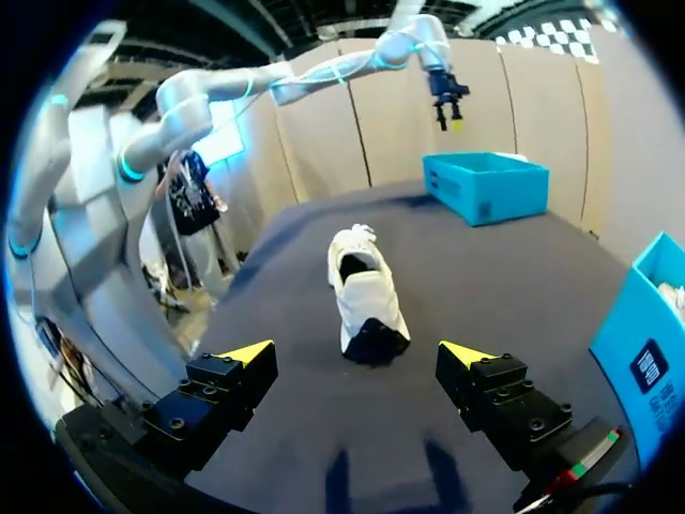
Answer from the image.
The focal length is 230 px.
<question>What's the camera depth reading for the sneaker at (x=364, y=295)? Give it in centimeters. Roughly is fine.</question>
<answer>23cm</answer>
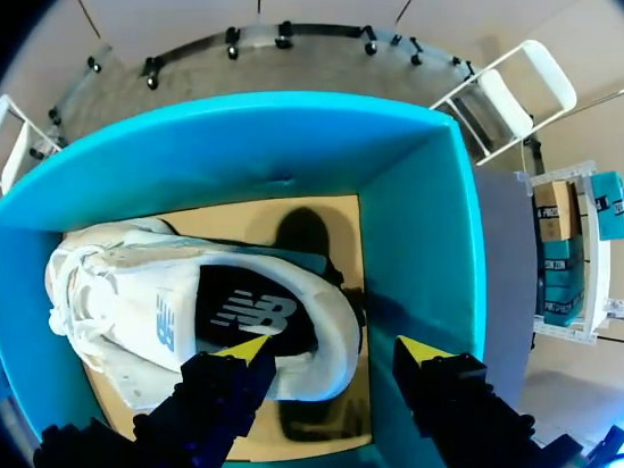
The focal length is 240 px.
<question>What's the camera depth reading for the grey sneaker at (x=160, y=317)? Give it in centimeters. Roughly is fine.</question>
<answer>10cm</answer>
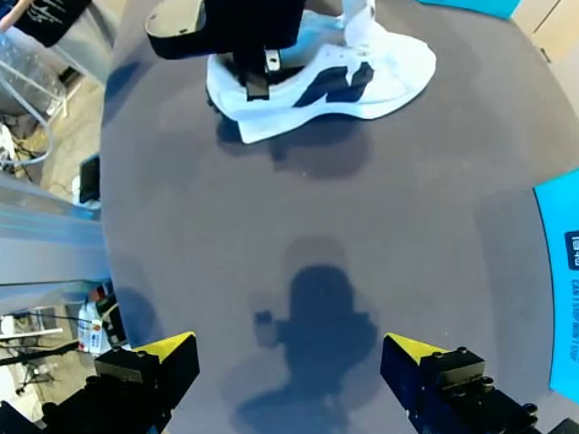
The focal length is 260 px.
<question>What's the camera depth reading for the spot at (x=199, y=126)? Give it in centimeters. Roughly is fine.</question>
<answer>32cm</answer>
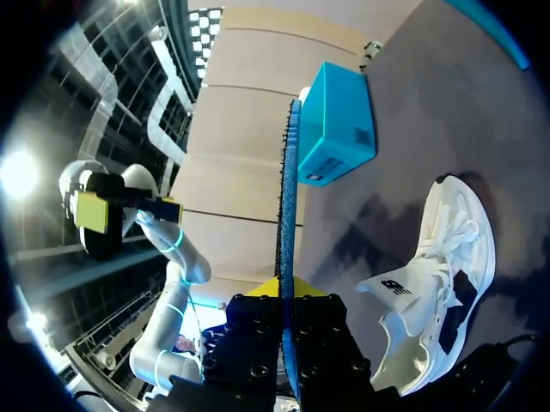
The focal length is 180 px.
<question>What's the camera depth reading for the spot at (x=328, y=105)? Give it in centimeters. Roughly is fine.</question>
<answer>37cm</answer>
